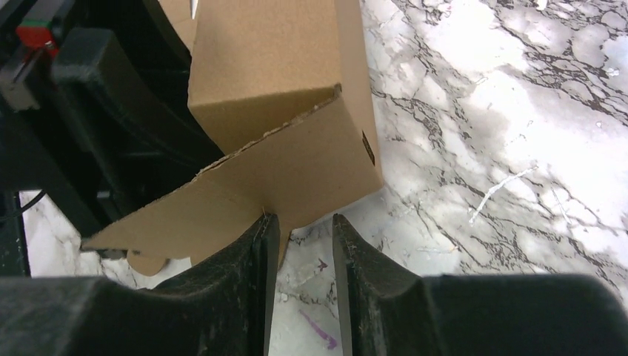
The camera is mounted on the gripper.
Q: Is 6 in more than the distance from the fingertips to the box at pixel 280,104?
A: yes
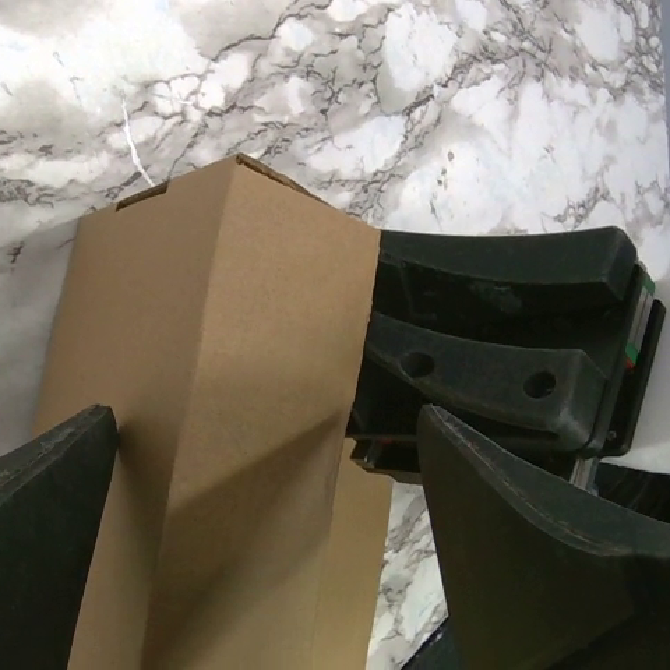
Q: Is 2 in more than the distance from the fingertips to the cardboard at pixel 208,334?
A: yes
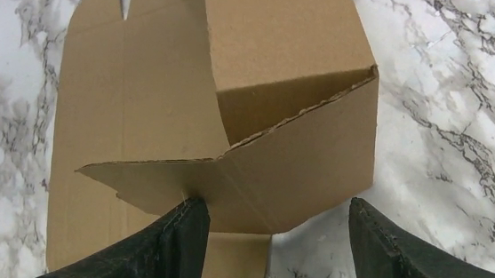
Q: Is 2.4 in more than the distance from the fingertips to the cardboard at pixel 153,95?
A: no
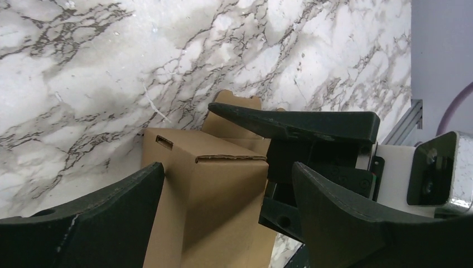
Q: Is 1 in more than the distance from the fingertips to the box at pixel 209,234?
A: no
